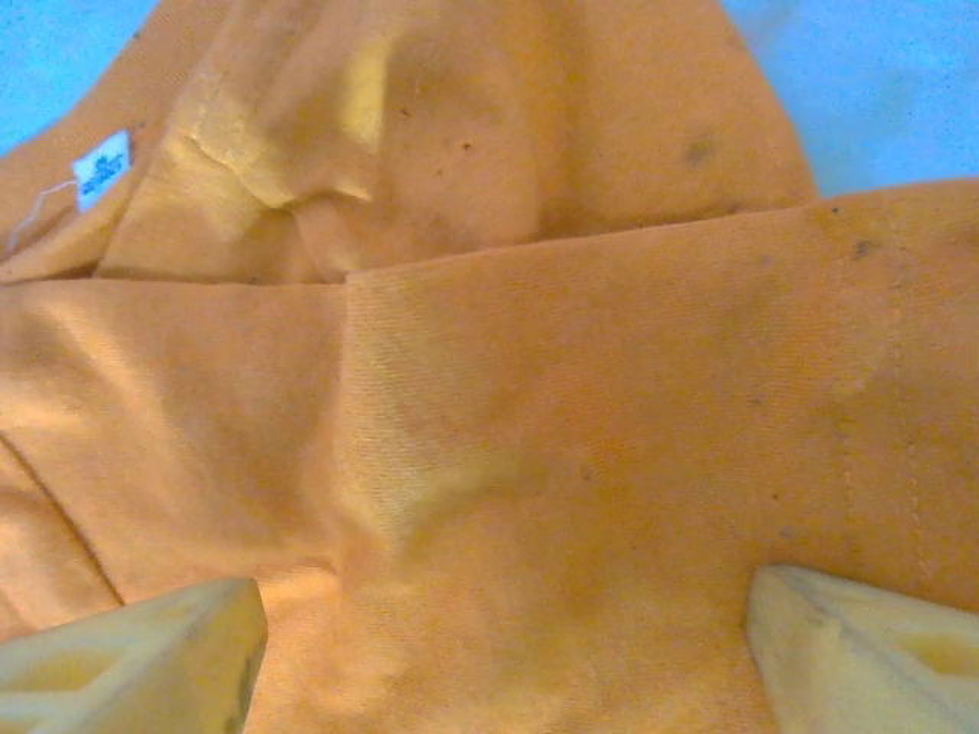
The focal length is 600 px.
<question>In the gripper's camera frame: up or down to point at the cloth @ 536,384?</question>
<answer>Up.</answer>
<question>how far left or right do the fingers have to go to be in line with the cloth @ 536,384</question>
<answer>Right by 0.5 cm.</answer>
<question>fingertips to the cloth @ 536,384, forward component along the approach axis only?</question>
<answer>Approximately 1.8 cm.</answer>
